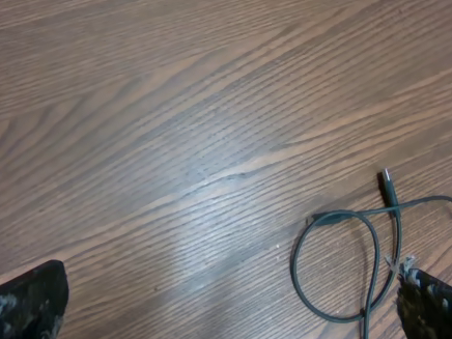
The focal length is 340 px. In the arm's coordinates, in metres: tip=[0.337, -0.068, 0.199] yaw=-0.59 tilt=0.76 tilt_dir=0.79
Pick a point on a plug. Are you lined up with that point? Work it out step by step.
Plug: at (387, 182)
Spot straight below the gripper: (194, 267)
Offset right in the image: about 0.190 m
Offset up in the image: about 0.084 m
Image right, in the arm's axes = (cos(yaw), sin(yaw)) = (cos(-0.59), sin(-0.59)) = (0.831, -0.556)
Image up, in the arm's axes = (-sin(yaw), cos(yaw)) = (0.556, 0.831)
Move = offset right * image right + offset up * image up = 0.190 * (0.831, -0.556) + 0.084 * (0.556, 0.831) = (0.205, -0.036) m
Target = tip + move = (0.337, -0.068) + (0.205, -0.036) = (0.542, -0.104) m
Distance to move = sqrt(0.205^2 + (-0.036)^2) = 0.208 m
Lined up (within 0.02 m)? 0.208 >= 0.02, so no
